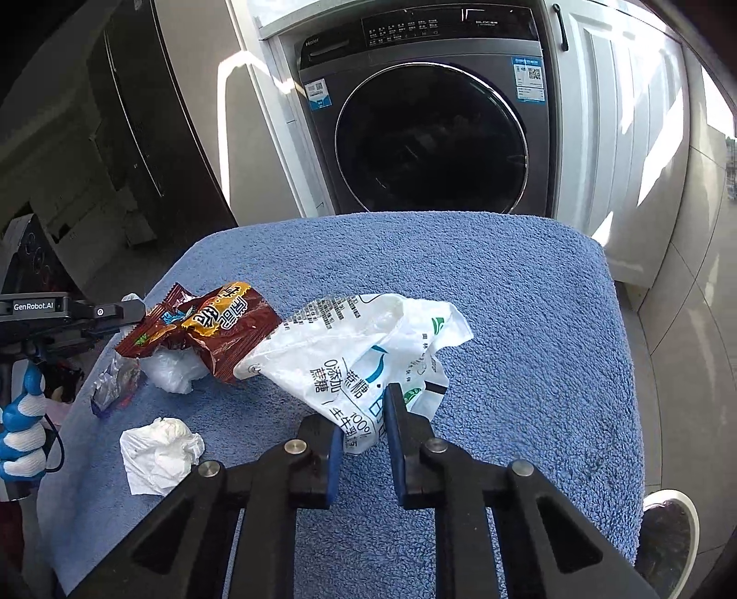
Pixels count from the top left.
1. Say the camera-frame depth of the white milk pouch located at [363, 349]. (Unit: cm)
It's 10.7 cm away.
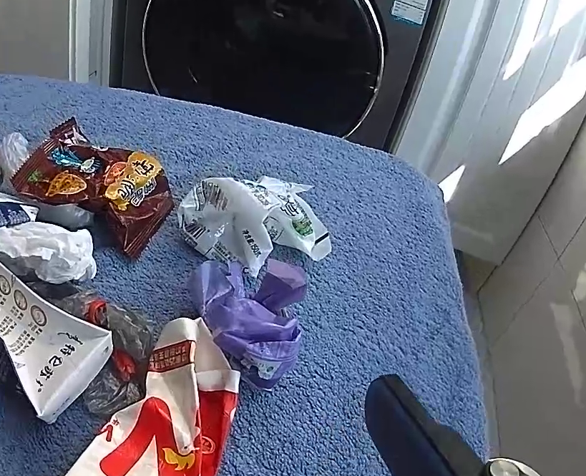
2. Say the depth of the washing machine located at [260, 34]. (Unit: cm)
It's 77.9 cm away.
